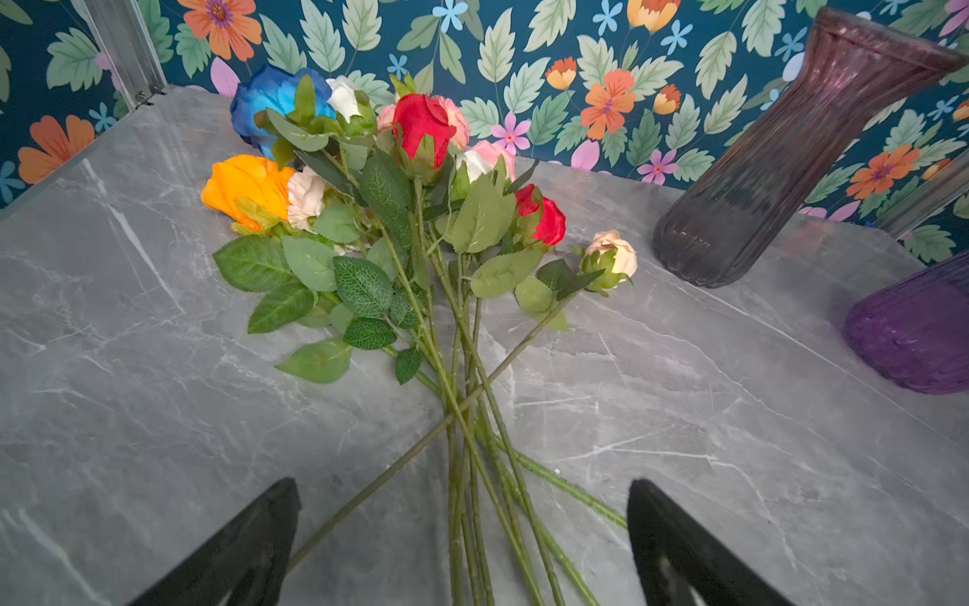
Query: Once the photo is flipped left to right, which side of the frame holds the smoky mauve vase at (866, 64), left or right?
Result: Left
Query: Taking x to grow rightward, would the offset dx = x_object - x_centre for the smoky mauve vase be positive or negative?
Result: Positive
